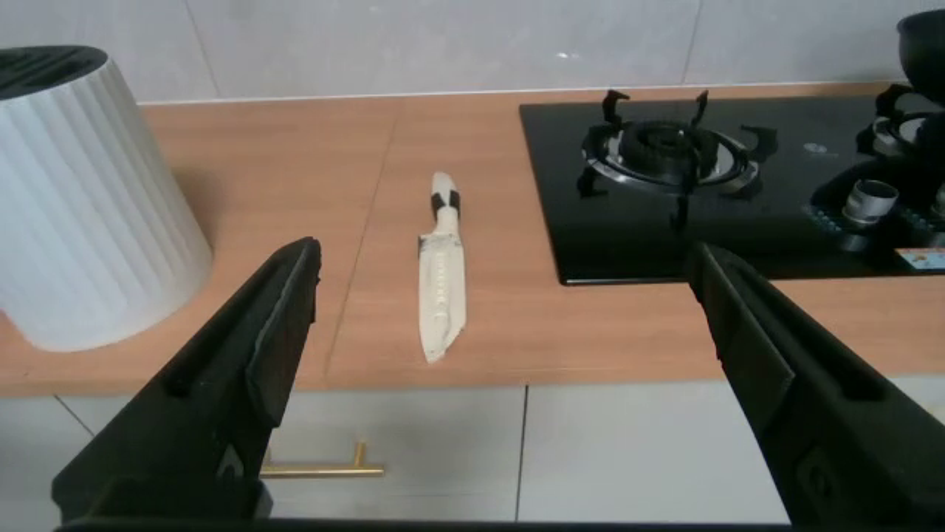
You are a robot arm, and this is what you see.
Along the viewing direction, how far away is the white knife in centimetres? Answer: 45.3cm
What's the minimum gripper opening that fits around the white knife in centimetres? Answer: 4.1cm
